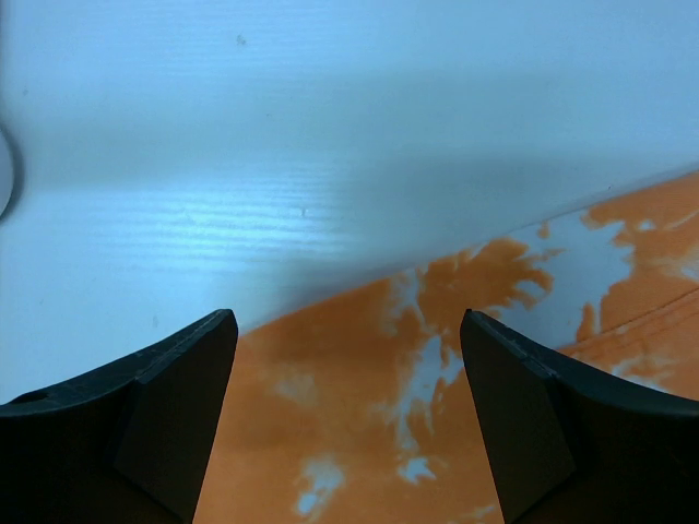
the spot at (305, 495) camera depth: 19 centimetres
the spot at (185, 288) camera depth: 19 centimetres
the spot at (199, 306) camera depth: 19 centimetres
the spot at (110, 87) camera depth: 18 centimetres
the spot at (147, 480) camera depth: 9 centimetres
